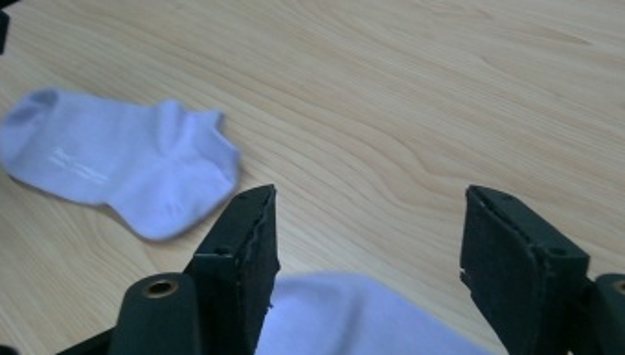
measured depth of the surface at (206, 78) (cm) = 30.1
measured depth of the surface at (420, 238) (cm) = 19.2
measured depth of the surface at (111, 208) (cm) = 23.4
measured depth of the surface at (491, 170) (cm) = 21.2
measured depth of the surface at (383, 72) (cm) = 27.7
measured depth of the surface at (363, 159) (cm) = 23.0
